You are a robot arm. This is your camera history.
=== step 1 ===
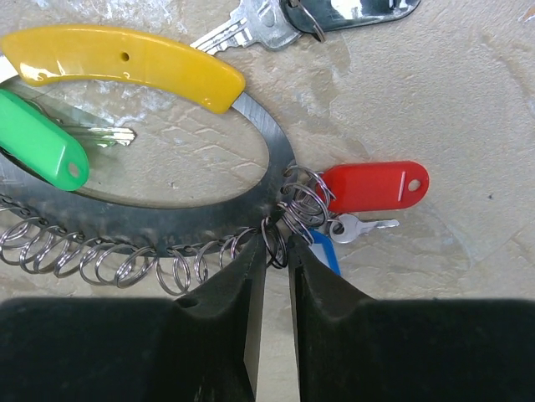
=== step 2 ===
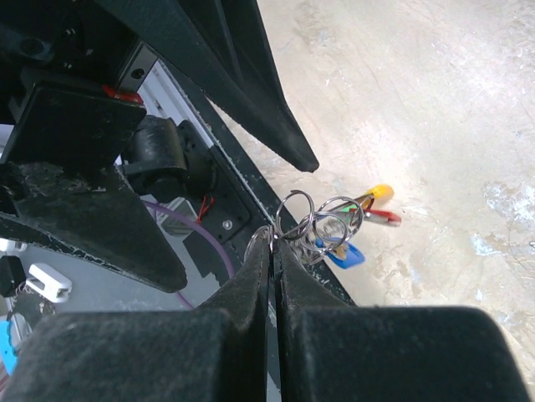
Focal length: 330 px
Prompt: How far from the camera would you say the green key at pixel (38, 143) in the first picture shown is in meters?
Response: 0.118

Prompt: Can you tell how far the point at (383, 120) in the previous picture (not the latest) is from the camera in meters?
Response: 0.131

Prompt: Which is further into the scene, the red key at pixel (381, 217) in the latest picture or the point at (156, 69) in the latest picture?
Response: point at (156, 69) in the latest picture

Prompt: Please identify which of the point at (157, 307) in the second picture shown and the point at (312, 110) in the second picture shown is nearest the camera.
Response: point at (157, 307) in the second picture shown

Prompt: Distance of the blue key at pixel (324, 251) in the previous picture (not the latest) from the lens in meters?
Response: 0.148

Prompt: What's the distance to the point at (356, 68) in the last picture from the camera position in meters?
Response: 0.402

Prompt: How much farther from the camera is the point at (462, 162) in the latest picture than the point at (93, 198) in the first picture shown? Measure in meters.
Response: 0.198

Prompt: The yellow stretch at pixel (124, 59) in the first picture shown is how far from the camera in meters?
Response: 0.113

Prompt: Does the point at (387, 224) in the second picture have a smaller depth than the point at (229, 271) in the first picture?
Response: No.

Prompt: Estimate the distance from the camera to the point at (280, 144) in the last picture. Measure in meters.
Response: 0.107

